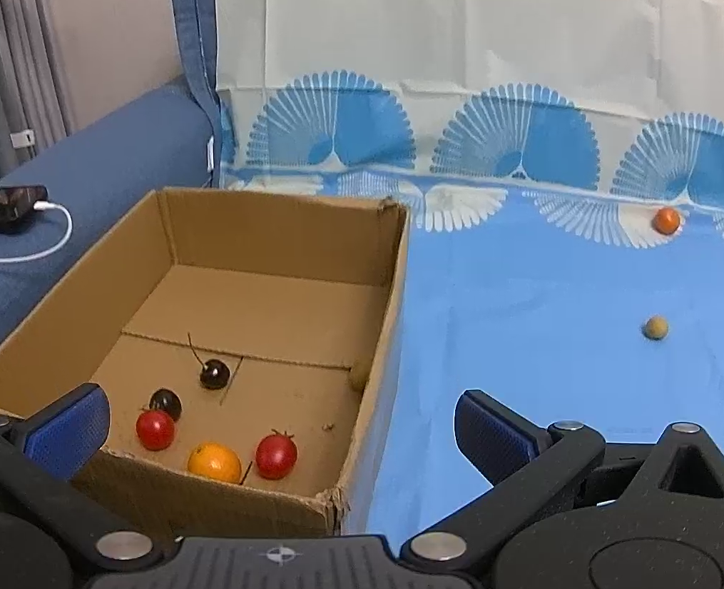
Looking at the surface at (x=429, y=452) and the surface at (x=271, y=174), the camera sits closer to the surface at (x=429, y=452).
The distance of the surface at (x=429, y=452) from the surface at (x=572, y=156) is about 549 millimeters.
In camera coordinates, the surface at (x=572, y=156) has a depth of 768 millimeters.
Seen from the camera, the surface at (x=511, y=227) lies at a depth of 717 millimeters.
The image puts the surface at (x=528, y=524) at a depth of 69 millimeters.
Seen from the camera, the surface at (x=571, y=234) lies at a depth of 703 millimeters.
